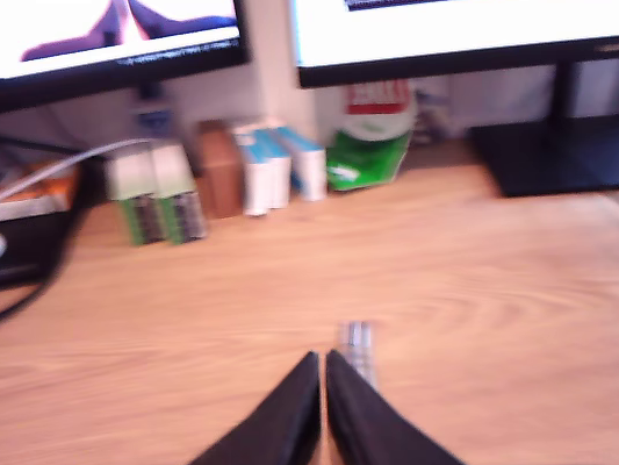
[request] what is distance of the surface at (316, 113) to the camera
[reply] 0.599 m
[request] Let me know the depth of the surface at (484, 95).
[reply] 0.610 m
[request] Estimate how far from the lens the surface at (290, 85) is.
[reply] 0.581 m
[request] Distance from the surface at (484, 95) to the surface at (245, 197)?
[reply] 0.308 m
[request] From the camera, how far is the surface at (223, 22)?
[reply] 0.501 m
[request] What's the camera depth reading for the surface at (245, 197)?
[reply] 0.501 m
